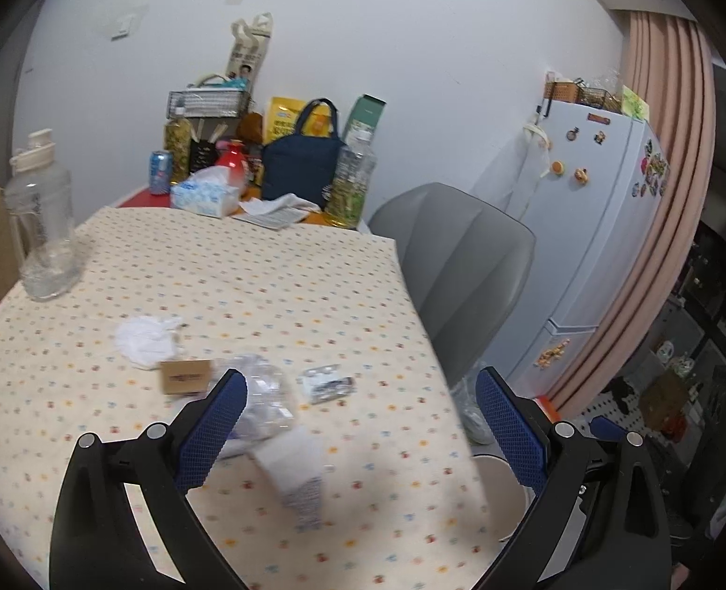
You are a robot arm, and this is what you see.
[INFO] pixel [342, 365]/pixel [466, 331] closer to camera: pixel [342, 365]
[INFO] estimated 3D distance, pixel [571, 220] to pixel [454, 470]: 102 cm
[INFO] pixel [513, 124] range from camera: 97 cm
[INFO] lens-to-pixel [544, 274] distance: 97 cm
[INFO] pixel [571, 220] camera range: 84 cm
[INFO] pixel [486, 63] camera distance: 80 cm
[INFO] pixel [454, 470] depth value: 23 cm
